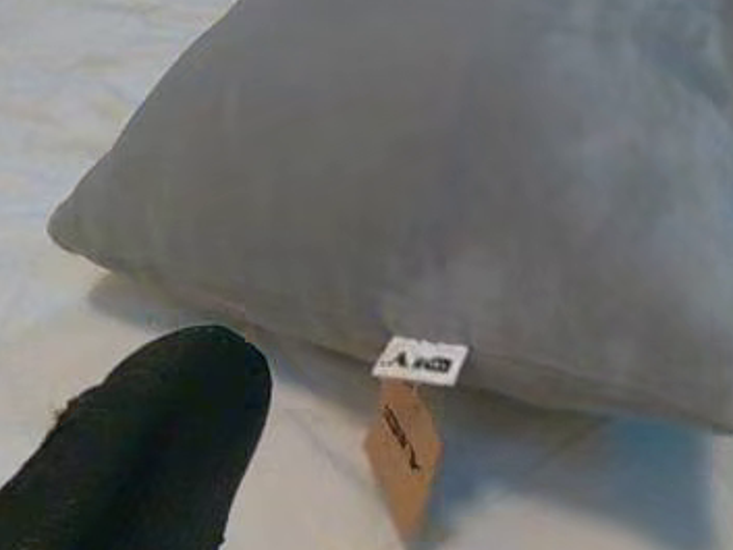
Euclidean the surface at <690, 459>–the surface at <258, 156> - 7.2 in
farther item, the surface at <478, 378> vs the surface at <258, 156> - the surface at <258, 156>
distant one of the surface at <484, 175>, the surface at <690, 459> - the surface at <690, 459>
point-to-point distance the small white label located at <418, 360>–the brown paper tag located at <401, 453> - 1.8 in
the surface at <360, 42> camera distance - 10.8 in
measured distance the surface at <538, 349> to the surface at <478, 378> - 1.0 in
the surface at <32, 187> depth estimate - 18.8 in
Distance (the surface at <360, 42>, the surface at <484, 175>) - 2.7 in
